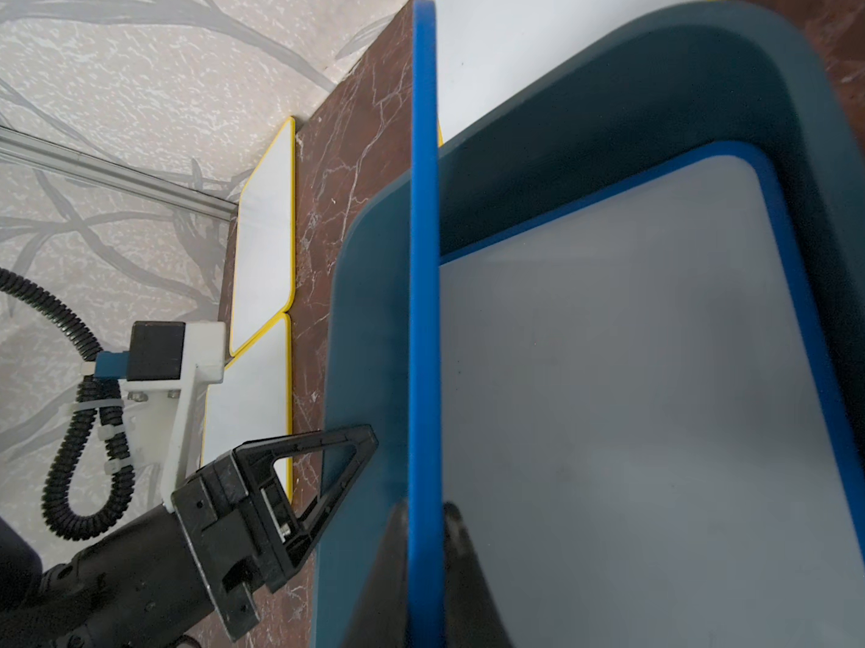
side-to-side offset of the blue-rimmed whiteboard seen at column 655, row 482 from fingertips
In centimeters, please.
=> right 9.6
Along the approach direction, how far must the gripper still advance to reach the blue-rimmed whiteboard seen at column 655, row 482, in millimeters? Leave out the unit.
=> 56
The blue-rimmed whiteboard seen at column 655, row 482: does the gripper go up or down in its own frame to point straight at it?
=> down
